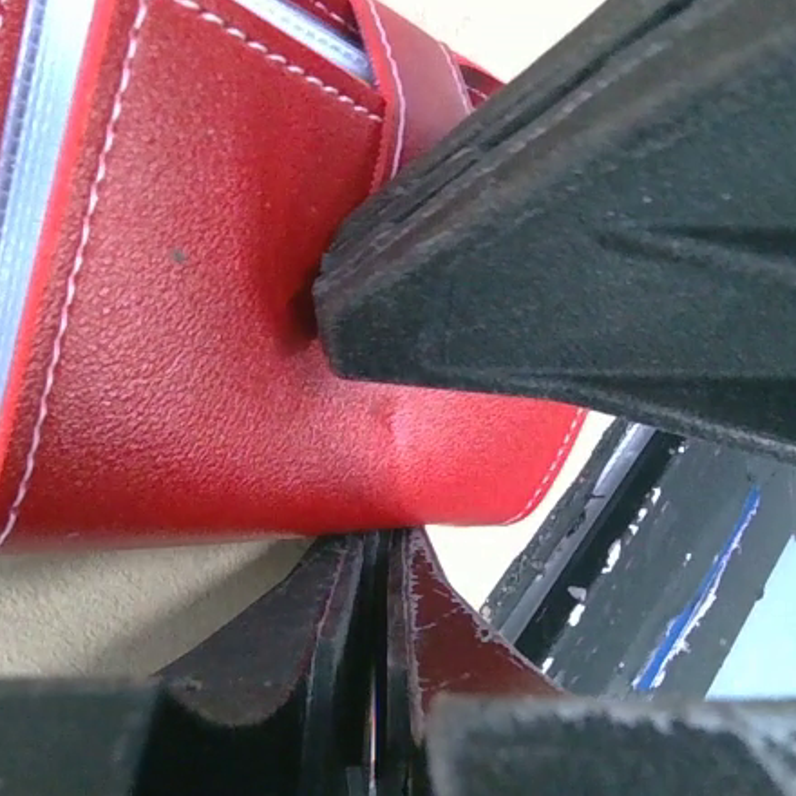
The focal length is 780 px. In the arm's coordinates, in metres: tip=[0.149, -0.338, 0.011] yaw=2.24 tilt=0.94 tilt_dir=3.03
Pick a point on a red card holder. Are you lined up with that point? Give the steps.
Red card holder: pixel (187, 433)
Where the gripper would land, going straight down: (360, 521)
Gap right in the image: about -0.050 m
Gap up in the image: about 0.033 m
Image right, in the arm's axes = (cos(yaw), sin(yaw)) = (cos(2.24), sin(2.24)) = (-0.620, 0.784)
Image up, in the arm's axes = (-sin(yaw), cos(yaw)) = (-0.784, -0.620)
Move = gap right * image right + gap up * image up = -0.050 * (-0.620, 0.784) + 0.033 * (-0.784, -0.620) = (0.005, -0.060) m
Target = tip + move = (0.149, -0.338) + (0.005, -0.060) = (0.154, -0.398) m
Distance to move = sqrt(0.005^2 + (-0.060)^2) = 0.060 m
Lined up (within 0.02 m)? 0.060 >= 0.02, so no
